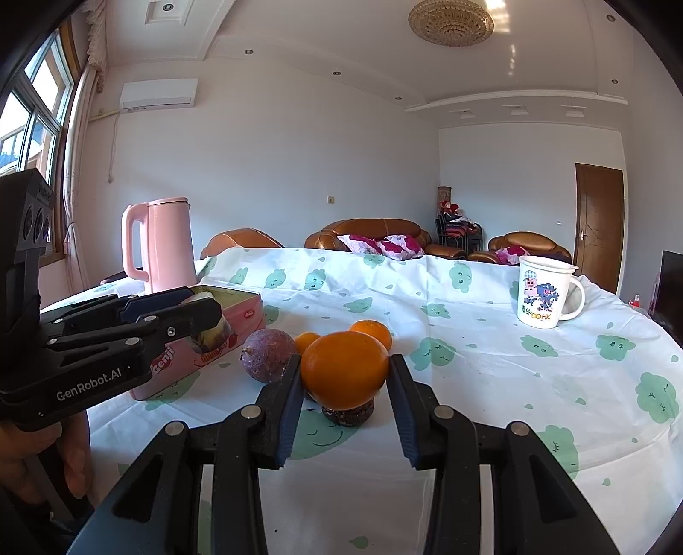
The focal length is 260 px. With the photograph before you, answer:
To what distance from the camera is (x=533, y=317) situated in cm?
31.7

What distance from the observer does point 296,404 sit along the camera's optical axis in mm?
91

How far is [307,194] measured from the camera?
288.4 cm

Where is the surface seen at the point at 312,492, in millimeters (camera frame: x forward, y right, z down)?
(115, -18, 111)

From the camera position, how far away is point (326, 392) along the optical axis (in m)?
0.101

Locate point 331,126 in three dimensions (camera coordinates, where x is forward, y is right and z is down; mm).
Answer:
(2856, -166, -2147)

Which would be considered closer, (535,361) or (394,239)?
(535,361)

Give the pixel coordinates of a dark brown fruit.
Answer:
(348, 414)

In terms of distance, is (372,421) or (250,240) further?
(250,240)

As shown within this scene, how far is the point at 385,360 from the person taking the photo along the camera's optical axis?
109 mm

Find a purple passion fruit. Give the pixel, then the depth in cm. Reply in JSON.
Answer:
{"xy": [268, 354], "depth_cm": 20.6}

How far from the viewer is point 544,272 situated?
28.9 cm

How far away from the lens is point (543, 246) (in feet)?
9.540

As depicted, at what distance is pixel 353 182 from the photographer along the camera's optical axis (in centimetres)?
325.5

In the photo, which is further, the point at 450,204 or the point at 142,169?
the point at 450,204

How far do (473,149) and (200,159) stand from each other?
14.145ft

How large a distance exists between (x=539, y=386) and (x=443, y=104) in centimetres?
442.2

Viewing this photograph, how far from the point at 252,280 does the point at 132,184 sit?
90.28 inches

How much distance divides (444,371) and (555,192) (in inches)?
175.47
